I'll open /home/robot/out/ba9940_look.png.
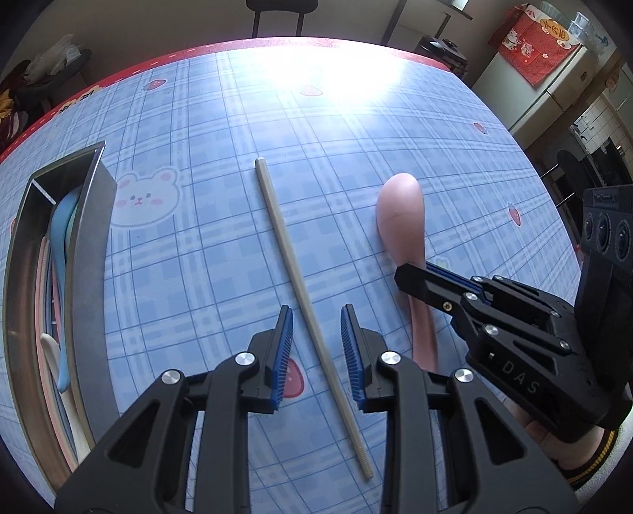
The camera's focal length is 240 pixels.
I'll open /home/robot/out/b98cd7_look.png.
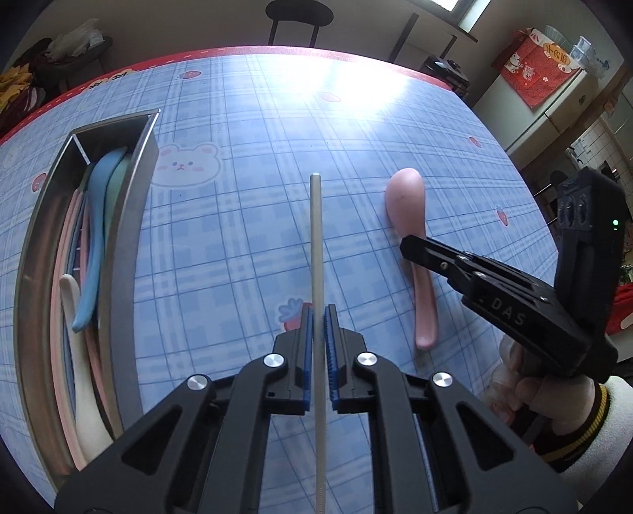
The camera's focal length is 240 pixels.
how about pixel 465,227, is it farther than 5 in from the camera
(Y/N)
Y
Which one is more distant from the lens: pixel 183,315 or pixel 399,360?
pixel 399,360
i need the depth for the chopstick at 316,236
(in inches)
5.4
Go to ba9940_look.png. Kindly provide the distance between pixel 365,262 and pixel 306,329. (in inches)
2.2
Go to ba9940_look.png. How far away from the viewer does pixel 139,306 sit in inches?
4.5
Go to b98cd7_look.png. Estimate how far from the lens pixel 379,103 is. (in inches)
10.8
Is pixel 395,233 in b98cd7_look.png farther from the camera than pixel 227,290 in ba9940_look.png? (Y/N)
Y
